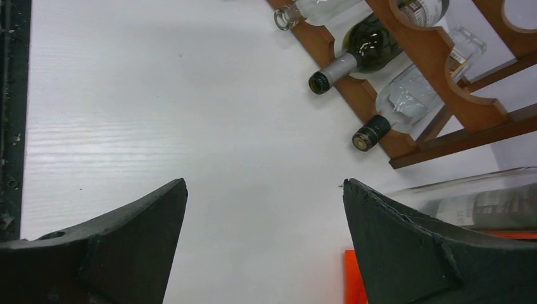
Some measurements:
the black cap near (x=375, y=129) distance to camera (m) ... 0.350
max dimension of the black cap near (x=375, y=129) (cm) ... 5.4
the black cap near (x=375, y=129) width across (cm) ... 2.8
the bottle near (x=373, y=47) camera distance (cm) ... 36.7
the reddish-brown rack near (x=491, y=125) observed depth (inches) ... 11.1
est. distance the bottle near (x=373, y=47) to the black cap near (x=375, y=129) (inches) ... 4.5
